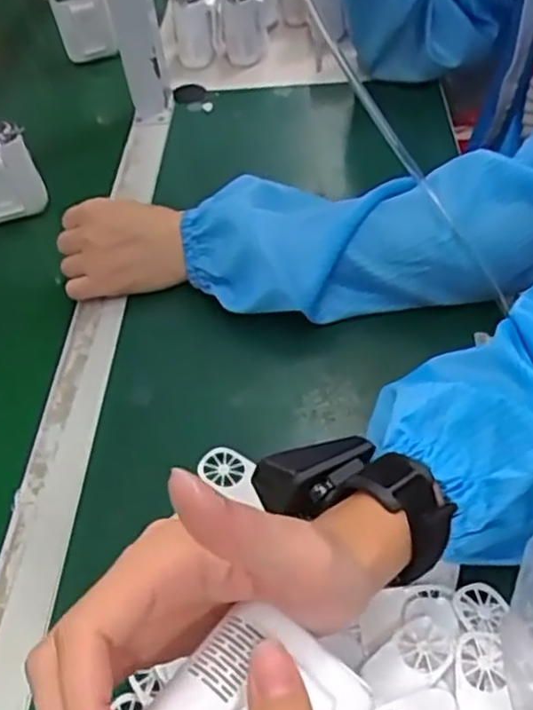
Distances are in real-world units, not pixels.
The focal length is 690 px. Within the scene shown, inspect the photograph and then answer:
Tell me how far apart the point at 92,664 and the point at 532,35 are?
0.70 metres

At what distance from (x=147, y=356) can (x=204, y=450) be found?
0.10 meters

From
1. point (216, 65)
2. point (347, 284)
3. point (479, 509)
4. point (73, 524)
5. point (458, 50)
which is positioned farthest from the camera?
point (216, 65)

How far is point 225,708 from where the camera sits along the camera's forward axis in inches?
9.34

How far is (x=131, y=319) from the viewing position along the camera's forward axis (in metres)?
0.56

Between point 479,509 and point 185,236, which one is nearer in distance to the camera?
point 479,509

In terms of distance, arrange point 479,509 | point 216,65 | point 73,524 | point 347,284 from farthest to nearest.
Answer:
point 216,65 > point 347,284 > point 73,524 > point 479,509

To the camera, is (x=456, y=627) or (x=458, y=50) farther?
(x=458, y=50)

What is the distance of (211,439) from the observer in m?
0.47

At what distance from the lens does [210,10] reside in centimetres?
81.6

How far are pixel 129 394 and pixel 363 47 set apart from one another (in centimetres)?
47.1

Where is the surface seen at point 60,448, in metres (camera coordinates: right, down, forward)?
(-0.140, 0.064, 0.471)

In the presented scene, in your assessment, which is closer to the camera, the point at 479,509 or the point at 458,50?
the point at 479,509

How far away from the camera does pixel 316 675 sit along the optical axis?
251mm

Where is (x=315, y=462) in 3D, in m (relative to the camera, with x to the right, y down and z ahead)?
(0.026, 0.056, 0.359)

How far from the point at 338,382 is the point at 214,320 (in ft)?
0.37

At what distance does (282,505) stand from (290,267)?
20.3cm

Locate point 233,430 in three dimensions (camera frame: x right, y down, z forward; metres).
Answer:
(-0.023, 0.052, 0.473)

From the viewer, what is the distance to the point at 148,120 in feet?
2.51

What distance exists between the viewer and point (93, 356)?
1.761 ft

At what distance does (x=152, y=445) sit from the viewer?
464 mm

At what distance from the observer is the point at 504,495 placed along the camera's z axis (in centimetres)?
33.2

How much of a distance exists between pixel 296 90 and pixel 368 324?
0.36 meters
